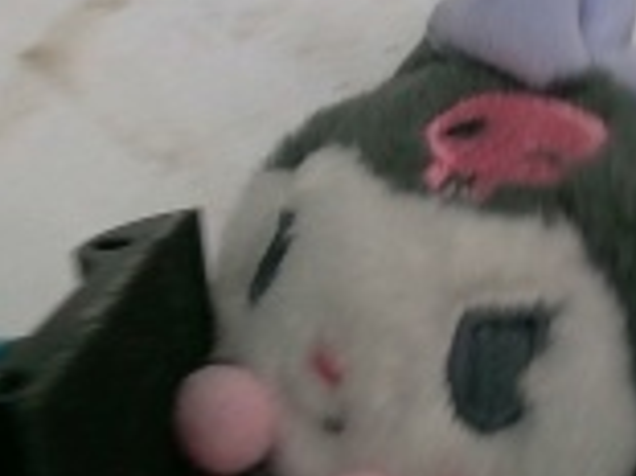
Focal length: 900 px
the plush toy located at (x=502, y=313) depth (from camera): 0.085 m
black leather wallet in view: No
